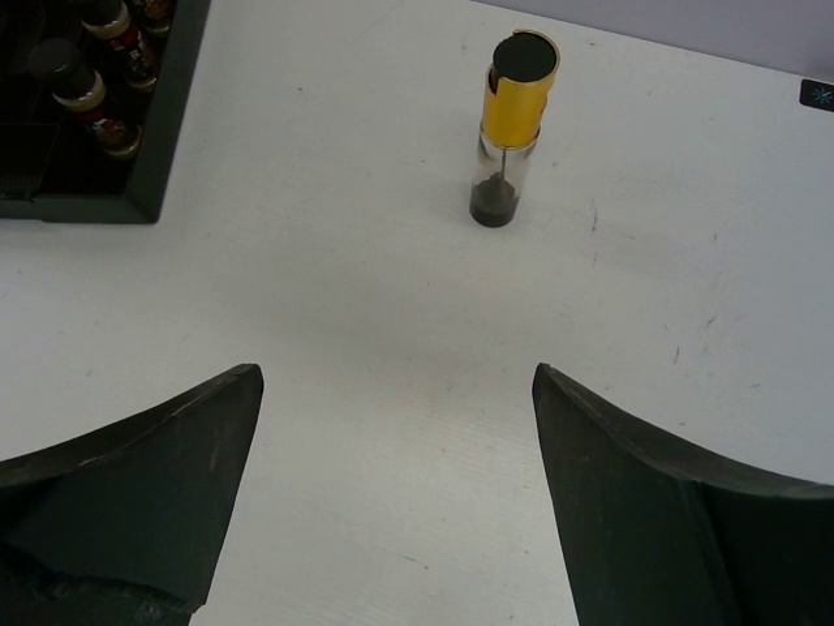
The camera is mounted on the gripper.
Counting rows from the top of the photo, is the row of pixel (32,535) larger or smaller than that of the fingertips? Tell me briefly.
The row number is larger for pixel (32,535).
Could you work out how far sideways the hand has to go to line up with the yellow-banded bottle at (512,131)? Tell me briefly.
For the yellow-banded bottle at (512,131): 68 mm to the right.
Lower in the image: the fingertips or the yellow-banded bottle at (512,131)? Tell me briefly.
The fingertips are lower in the image.
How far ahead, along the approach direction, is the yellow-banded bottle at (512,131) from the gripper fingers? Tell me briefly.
229 mm.
